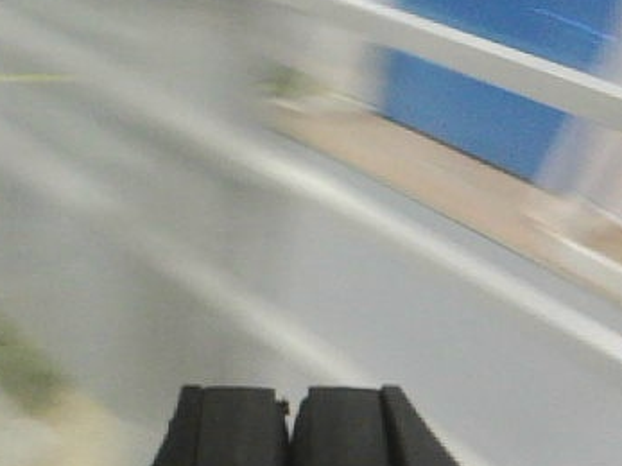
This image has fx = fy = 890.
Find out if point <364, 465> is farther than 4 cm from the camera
yes
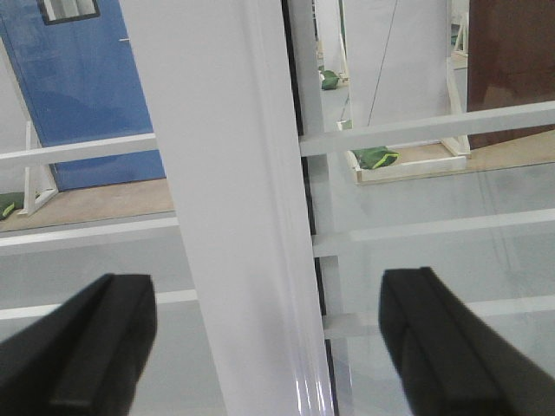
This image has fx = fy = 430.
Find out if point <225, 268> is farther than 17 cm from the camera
yes
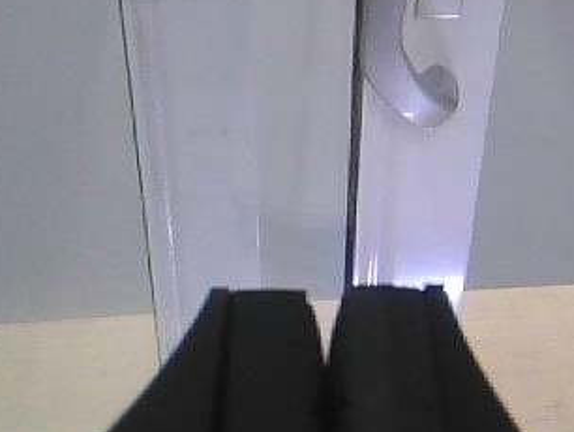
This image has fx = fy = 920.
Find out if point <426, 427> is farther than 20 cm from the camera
no
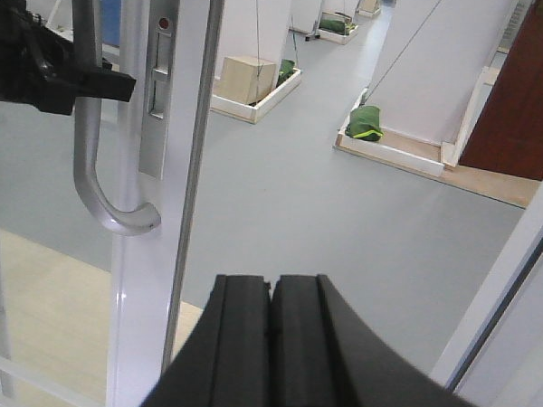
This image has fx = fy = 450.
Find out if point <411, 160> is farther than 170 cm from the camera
yes
